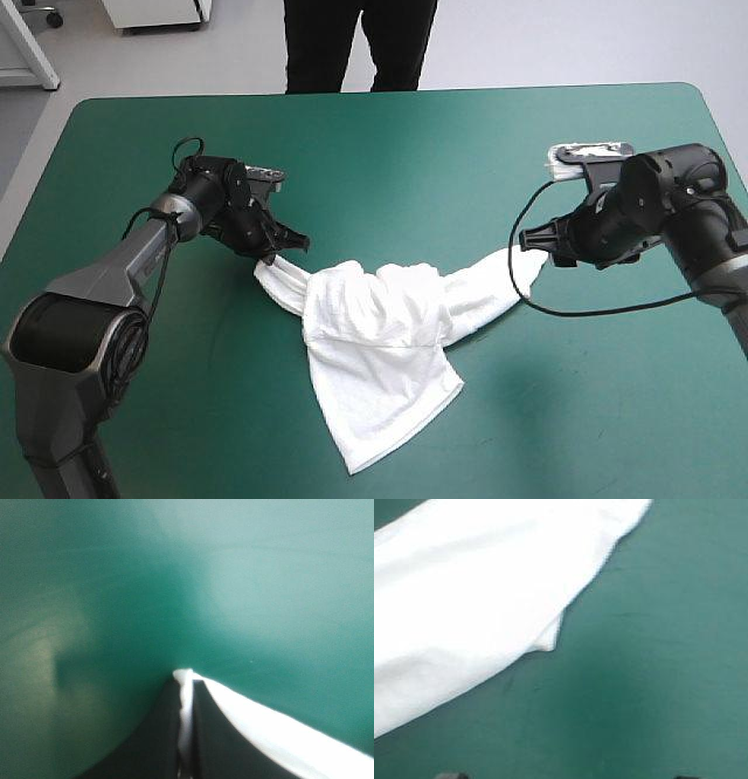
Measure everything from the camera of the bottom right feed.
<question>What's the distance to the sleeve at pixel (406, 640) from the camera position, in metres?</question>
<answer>0.280 m or so.</answer>
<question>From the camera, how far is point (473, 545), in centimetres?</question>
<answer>Around 27.6 cm.</answer>
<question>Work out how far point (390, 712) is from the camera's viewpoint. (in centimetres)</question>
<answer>Around 28.1 cm.</answer>
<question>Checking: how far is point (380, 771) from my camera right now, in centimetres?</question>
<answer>I'd say 28.7 cm.</answer>
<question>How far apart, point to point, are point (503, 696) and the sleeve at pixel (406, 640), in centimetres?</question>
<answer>Around 5.3 cm.</answer>
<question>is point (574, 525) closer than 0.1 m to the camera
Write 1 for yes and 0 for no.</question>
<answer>0</answer>
